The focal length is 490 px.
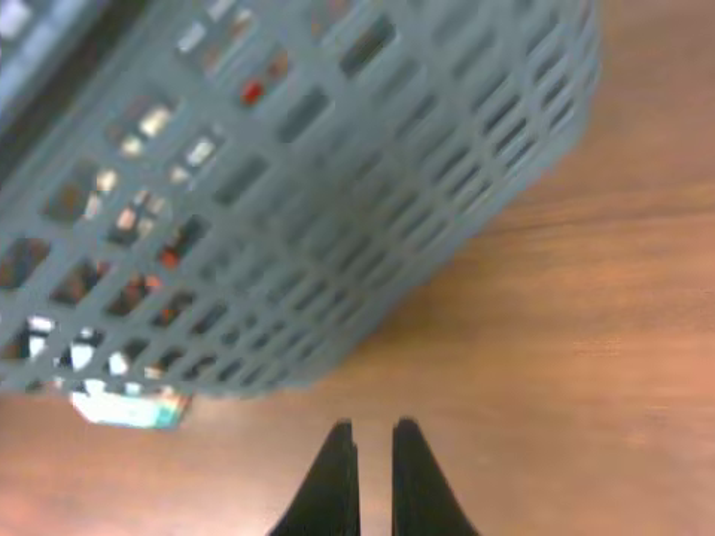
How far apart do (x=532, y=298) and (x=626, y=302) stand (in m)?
0.055

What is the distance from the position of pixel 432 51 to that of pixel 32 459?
24.45 inches

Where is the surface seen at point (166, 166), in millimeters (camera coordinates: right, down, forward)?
(-70, -37, 180)

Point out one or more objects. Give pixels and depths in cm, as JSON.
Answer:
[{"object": "container", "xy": [249, 194], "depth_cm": 20.8}]

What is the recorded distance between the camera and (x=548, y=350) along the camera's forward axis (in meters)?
0.294

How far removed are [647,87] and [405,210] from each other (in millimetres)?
197

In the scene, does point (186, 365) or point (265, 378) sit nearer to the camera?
point (186, 365)

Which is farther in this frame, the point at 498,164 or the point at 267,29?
the point at 498,164

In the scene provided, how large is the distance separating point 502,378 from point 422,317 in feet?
0.240

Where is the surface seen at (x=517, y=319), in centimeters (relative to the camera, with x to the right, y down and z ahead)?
(10.5, 3.4, 31.1)

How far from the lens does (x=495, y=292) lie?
1.069 ft

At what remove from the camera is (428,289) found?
35.5 centimetres

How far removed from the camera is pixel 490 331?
0.318 m

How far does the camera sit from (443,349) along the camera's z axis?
333 millimetres

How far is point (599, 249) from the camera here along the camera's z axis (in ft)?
0.975

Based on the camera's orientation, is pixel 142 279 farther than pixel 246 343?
No

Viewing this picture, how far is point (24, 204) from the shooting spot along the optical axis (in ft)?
0.537

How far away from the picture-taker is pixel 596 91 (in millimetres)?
336
